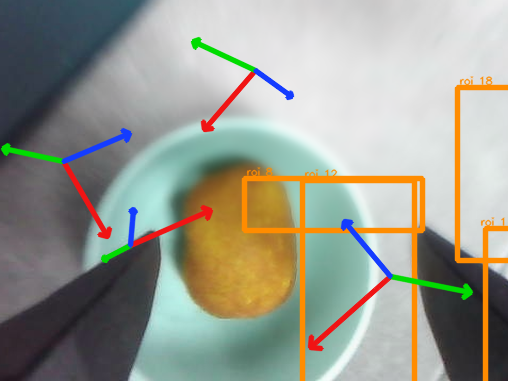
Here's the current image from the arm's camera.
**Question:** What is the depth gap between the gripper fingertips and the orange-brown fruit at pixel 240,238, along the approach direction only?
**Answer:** ~7.6 centimeters

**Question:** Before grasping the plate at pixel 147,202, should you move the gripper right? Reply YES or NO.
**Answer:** NO

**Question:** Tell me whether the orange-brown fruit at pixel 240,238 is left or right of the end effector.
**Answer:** Left

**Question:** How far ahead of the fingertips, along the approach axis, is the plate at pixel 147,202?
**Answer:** ~11.2 centimeters

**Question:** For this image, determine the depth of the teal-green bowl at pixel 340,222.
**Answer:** ~23.5 centimeters

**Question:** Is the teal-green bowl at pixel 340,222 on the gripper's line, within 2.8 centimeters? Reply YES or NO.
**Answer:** NO

